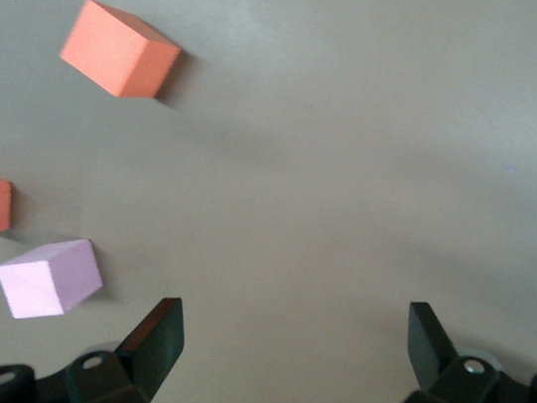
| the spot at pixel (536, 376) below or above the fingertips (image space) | Below |
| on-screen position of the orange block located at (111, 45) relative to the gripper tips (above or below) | Above |
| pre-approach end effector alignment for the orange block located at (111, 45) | Left: 17.2 centimetres, up: 16.1 centimetres |
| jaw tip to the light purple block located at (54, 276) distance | 34.8 centimetres |
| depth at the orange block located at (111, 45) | 33.3 centimetres |
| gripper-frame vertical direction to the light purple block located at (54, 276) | Down |
